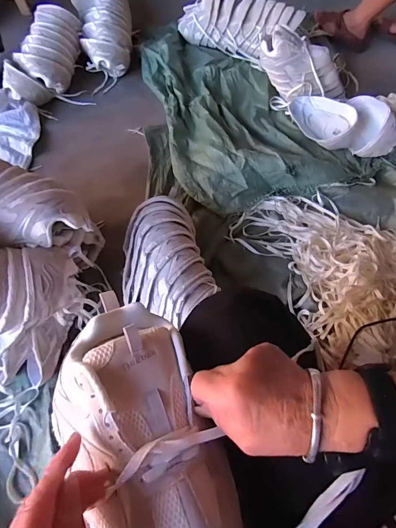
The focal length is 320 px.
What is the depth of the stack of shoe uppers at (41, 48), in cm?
109.9
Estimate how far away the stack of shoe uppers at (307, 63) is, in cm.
104.2
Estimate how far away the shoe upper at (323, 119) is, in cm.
102.8
